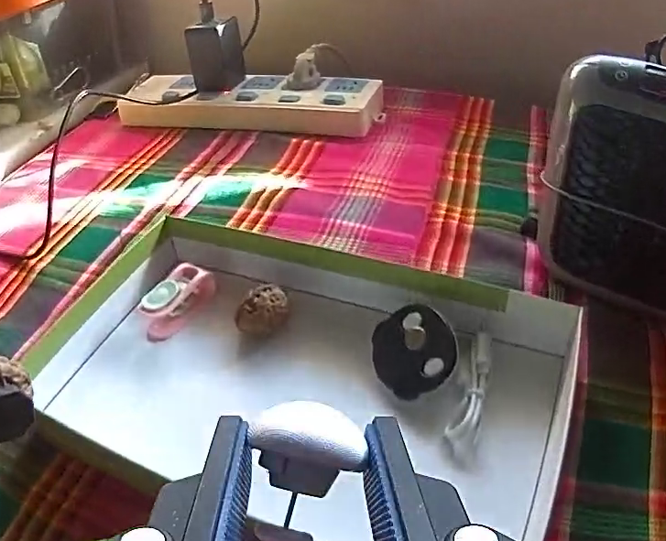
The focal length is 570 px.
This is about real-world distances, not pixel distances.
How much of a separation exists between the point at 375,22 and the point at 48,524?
0.55 metres

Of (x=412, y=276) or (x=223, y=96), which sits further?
(x=223, y=96)

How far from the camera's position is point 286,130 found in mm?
481

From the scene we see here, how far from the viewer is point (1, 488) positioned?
228 millimetres

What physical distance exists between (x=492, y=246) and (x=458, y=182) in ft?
0.26

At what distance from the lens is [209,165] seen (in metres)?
0.45

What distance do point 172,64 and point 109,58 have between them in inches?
3.36

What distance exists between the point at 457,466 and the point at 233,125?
0.37 meters

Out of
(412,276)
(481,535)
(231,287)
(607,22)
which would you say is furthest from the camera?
(607,22)

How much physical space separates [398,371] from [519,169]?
0.23 metres

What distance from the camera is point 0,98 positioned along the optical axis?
59.5 centimetres

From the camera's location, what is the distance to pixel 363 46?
589mm

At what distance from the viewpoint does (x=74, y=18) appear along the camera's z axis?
22.91 inches

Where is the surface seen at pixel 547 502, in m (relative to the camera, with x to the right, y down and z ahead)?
(0.079, 0.084, 0.184)

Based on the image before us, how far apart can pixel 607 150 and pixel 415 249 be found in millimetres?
137

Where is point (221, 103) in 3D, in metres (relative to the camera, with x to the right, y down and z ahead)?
(-0.100, -0.151, 0.489)

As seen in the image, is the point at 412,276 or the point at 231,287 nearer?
the point at 412,276

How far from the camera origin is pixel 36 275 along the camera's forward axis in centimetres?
35.4

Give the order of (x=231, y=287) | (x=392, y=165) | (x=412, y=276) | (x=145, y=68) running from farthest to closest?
1. (x=145, y=68)
2. (x=392, y=165)
3. (x=231, y=287)
4. (x=412, y=276)

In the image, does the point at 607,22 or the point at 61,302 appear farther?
the point at 607,22

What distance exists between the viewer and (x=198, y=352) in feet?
0.95

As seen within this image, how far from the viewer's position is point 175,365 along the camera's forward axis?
0.28 m

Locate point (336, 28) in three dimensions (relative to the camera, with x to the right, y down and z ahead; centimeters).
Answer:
(0.6, -26.8, 58.7)
